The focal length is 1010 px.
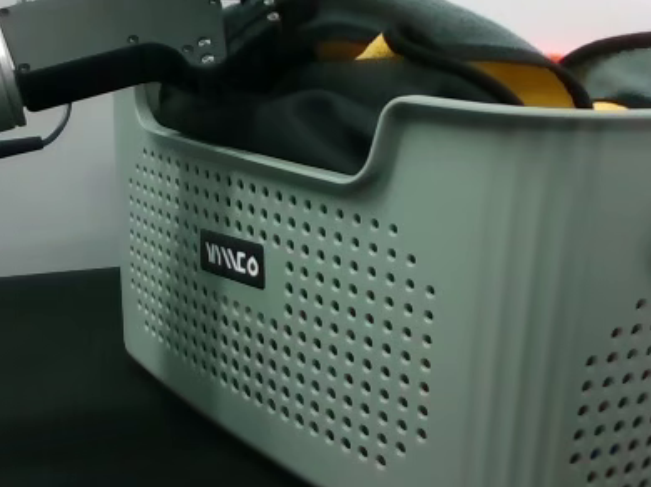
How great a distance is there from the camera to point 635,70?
0.595 m

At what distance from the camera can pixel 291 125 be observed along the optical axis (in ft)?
1.470

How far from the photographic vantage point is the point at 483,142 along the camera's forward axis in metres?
0.369

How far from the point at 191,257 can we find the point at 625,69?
275mm

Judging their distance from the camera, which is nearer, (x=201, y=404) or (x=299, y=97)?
(x=299, y=97)

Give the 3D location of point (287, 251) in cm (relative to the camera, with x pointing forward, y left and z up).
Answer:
(46.2, 1.7, -0.3)

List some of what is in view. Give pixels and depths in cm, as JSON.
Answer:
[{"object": "box", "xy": [461, 384], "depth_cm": 40.3}, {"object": "towel", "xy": [411, 59], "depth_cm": 45.6}]

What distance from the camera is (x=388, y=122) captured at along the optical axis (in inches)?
15.44

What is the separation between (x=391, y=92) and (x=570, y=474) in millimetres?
175

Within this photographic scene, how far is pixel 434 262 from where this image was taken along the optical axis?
1.306ft

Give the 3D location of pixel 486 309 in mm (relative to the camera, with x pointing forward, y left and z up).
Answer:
(388, -61, -25)

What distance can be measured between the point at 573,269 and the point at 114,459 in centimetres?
25.6

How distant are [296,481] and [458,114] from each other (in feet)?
0.724

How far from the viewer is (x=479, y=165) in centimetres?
37.3

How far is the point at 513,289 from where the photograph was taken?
0.381 meters

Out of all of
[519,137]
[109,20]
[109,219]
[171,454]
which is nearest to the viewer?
[519,137]

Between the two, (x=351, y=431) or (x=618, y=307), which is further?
(x=351, y=431)

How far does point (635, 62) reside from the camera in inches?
23.45
